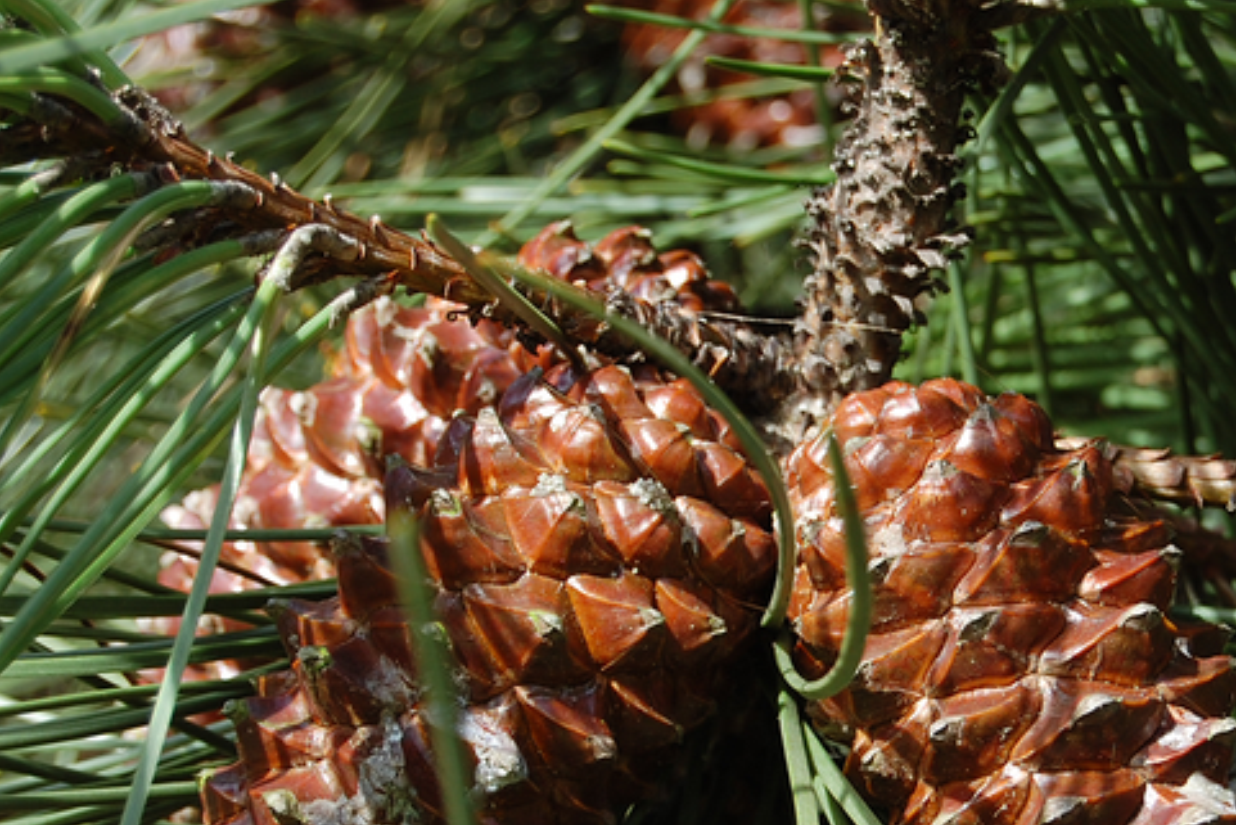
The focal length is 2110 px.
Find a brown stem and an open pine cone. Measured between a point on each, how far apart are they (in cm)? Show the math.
Brown stem: at (361, 237), depth ≈ 27.2 cm
Open pine cone: at (343, 749), depth ≈ 25.8 cm
Gap across the image ≈ 6.5 cm
Depth gap = 27.2 − 25.8 = 1.4 cm
Total distance = √(gap across the image² + depth gap²) = √(6.5² + 1.4²) = 6.6 cm
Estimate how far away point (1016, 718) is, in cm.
25.4
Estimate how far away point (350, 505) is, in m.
0.315
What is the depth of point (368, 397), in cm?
31.1
